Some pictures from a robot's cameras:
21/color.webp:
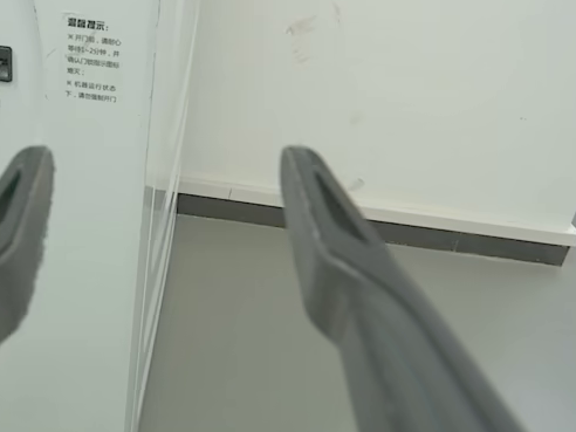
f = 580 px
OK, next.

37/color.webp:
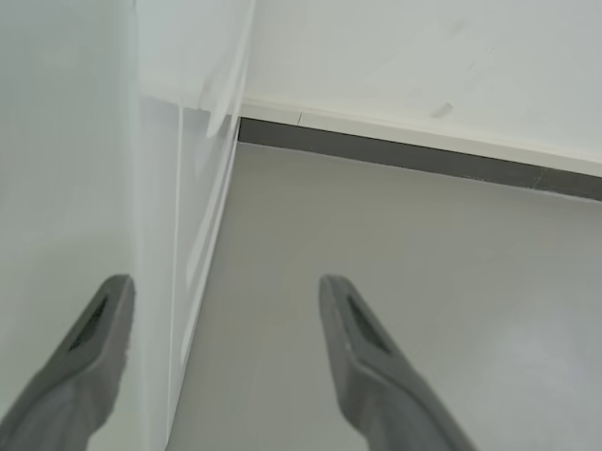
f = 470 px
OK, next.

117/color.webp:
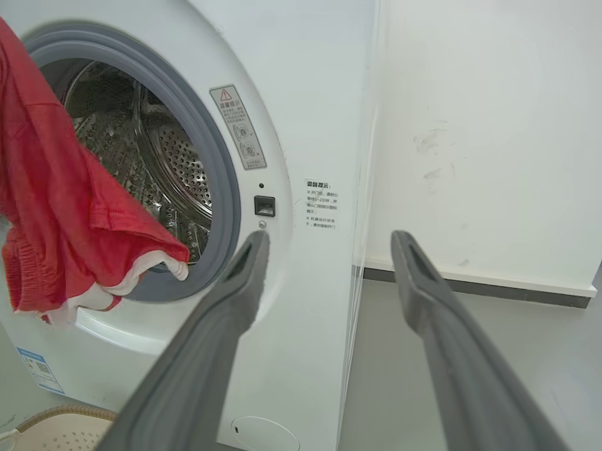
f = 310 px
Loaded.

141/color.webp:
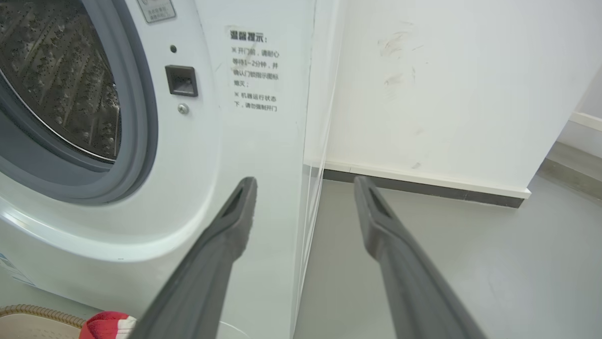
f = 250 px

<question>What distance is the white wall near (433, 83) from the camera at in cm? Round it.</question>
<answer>69cm.</answer>
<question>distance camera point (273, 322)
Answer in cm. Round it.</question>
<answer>34cm.</answer>
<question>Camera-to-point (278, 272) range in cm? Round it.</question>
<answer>27cm.</answer>
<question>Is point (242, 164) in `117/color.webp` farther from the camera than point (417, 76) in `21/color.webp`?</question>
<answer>No.</answer>
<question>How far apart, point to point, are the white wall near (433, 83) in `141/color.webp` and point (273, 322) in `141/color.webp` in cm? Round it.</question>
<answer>70cm.</answer>
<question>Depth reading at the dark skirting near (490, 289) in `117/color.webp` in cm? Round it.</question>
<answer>91cm.</answer>
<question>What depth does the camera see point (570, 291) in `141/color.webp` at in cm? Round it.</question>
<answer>58cm.</answer>
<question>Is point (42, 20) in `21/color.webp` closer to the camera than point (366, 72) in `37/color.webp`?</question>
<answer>Yes.</answer>
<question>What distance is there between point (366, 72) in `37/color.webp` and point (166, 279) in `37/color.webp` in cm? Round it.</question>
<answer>59cm.</answer>
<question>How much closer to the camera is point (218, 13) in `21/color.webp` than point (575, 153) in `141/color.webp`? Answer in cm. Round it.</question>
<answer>19cm.</answer>
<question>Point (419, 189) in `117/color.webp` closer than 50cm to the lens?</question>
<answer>No.</answer>
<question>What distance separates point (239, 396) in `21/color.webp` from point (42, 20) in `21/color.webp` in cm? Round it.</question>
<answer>59cm.</answer>
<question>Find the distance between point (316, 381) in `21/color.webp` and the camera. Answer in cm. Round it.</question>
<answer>82cm.</answer>
